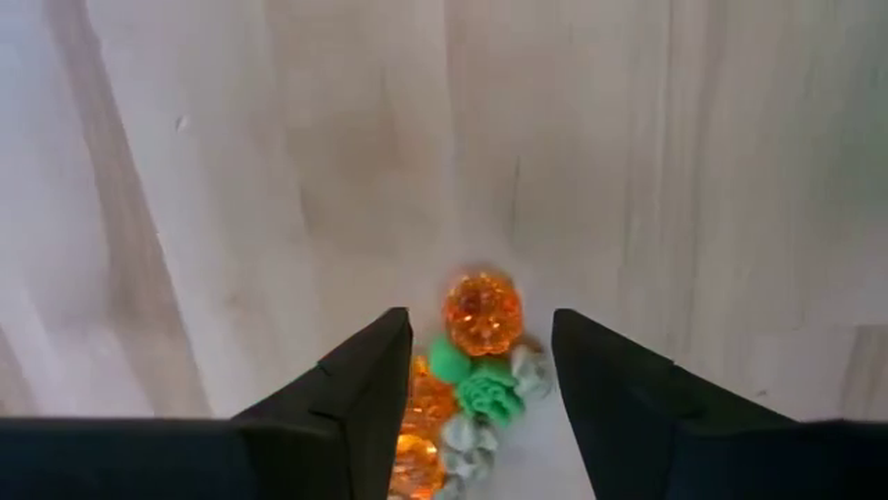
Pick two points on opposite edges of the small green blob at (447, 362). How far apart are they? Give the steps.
True span ≈ 1.4 cm
Edge pixels: (430, 347), (466, 379)
Span in the image = √((466 − 430)² + (379 − 347)²) = 48 px
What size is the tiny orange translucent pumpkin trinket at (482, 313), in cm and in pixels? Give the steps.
True span ≈ 2.5 cm
Edge pixels: (477, 271), (487, 353)
Span in the image = √((487 − 477)² + (353 − 271)²) = 83 px
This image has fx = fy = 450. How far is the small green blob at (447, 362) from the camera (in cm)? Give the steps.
Depth = focal length × true span / span in the image = 450 × 1.4 / 48 = 13.1 cm
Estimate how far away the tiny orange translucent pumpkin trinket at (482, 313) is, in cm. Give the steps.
Depth = focal length × true span / span in the image = 450 × 2.5 / 83 = 13.6 cm
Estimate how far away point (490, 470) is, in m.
0.157
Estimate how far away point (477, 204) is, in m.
0.127
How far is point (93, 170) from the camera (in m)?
0.124
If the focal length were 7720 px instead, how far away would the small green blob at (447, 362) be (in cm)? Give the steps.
Depth = focal length × true span / span in the image = 7720 × 1.4 / 48 = 225.2 cm
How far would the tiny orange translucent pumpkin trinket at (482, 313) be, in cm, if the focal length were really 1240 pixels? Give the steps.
Depth = focal length × true span / span in the image = 1240 × 2.5 / 83 = 37.3 cm
